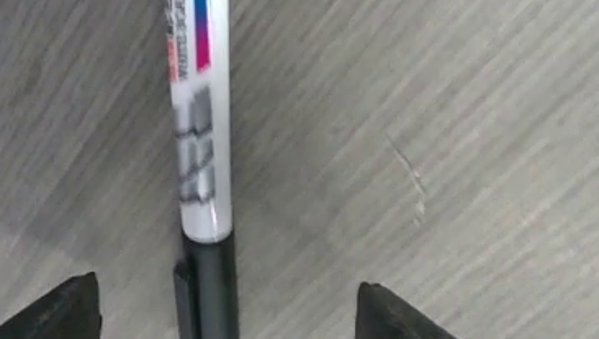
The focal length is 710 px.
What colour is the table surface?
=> The surface is grey.
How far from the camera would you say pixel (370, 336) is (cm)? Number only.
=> 12.9
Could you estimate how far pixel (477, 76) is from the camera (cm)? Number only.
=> 13.6
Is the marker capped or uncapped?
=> Capped
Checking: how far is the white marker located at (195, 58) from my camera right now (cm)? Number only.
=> 12.4
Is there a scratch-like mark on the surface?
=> Yes, there is.
